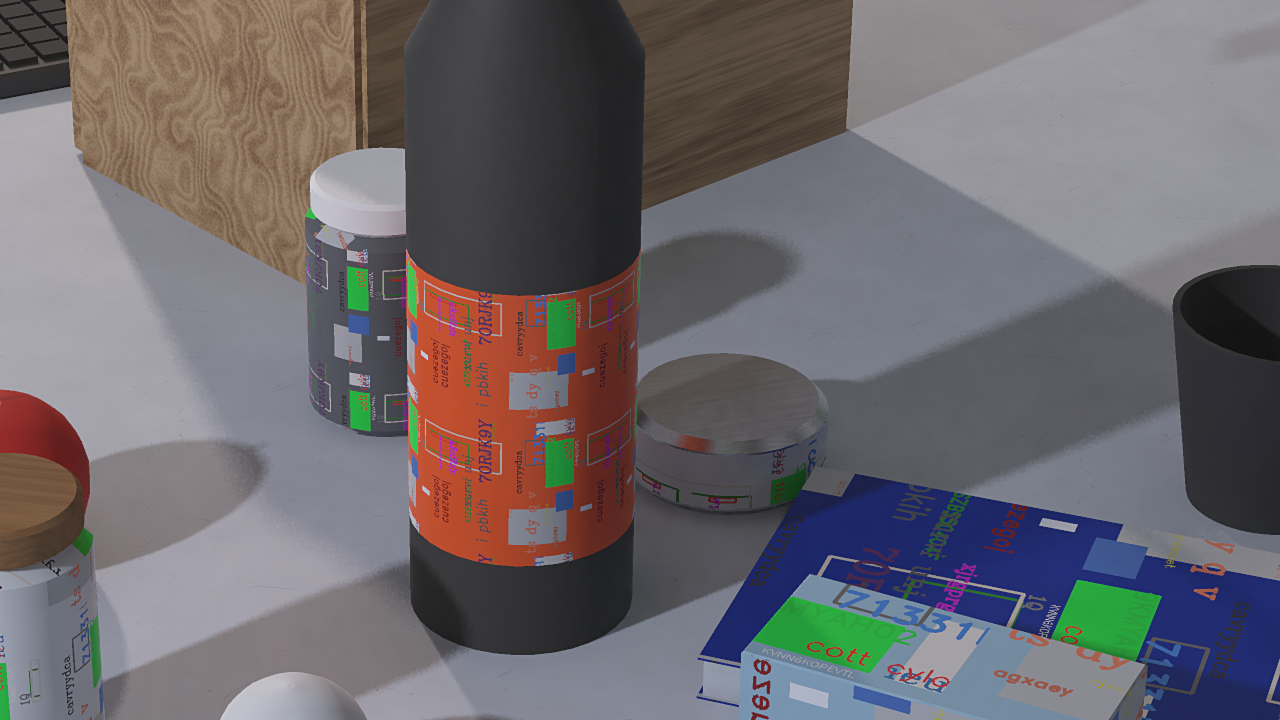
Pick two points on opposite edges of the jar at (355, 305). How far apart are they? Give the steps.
Actual size ≈ 12.0 cm
Edge pixels: (354, 151), (357, 433)
Apparent size = √((357 − 354)² + (433 − 151)²) = 282 px
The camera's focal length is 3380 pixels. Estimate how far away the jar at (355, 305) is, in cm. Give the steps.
Distance = focal length × actual size / apparent size = 3380 × 12.0 / 282 = 143.8 cm
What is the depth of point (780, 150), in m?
1.713
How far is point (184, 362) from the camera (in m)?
1.506
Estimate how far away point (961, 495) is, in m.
1.381
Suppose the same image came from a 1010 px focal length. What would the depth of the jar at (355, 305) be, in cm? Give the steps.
Distance = focal length × actual size / apparent size = 1010 × 12.0 / 282 = 43.0 cm
